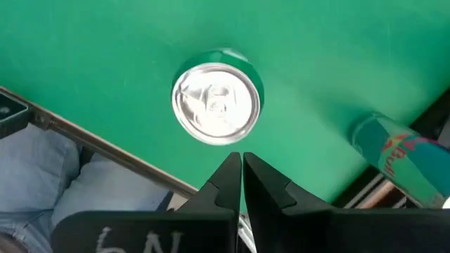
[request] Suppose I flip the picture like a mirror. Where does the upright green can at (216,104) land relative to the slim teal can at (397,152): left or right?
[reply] Right
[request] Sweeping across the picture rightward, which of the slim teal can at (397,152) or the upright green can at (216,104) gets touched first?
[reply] The upright green can
